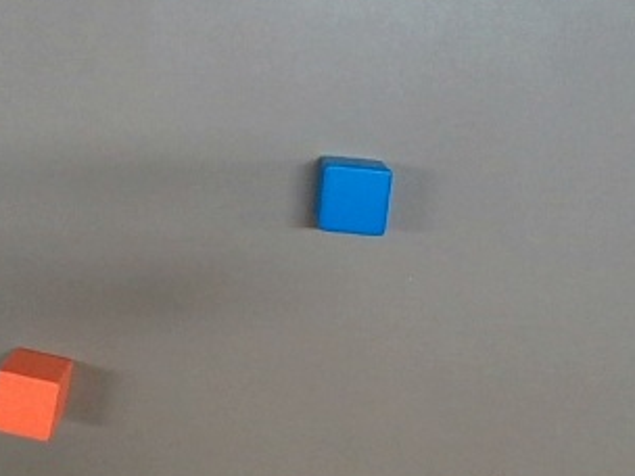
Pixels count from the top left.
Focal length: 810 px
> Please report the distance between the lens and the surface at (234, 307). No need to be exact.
0.66 m.
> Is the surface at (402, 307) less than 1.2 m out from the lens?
Yes.
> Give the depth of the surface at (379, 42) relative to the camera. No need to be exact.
0.61 m.
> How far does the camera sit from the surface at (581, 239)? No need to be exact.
0.66 m.
